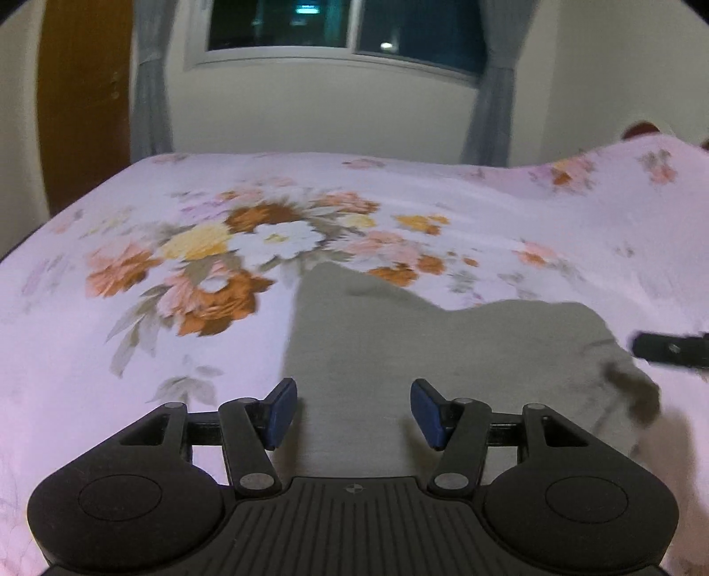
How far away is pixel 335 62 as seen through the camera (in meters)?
1.371

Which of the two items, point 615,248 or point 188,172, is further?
point 188,172

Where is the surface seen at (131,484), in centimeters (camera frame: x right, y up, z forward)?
(-4.7, -3.7, 5.0)

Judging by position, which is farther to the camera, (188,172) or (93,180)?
(93,180)

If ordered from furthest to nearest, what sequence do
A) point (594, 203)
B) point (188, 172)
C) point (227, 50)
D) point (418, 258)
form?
point (227, 50) → point (188, 172) → point (594, 203) → point (418, 258)

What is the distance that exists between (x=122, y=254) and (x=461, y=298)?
0.464 m

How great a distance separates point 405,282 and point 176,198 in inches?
19.94

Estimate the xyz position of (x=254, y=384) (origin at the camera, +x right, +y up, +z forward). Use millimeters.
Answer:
(-81, -63, 254)

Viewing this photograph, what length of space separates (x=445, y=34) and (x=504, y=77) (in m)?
0.409

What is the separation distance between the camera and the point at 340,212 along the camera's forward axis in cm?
55.6

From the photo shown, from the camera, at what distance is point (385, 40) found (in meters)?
1.357

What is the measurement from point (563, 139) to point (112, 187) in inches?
82.78

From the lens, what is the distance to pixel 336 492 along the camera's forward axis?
0.192 feet

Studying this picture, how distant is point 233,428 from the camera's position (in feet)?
0.276

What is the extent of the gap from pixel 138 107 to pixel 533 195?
70.74 inches

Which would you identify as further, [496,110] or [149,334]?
[496,110]

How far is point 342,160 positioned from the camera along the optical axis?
37.40 inches

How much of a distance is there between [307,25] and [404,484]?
77.38 inches

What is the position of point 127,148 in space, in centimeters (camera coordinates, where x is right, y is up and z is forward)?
(-127.4, 88.8, 137.1)

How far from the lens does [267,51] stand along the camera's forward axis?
129.5 centimetres

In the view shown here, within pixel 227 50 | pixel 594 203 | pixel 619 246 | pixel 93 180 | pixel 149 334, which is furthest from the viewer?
pixel 93 180

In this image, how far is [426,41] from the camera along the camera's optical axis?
4.470ft

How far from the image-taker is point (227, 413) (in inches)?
3.69
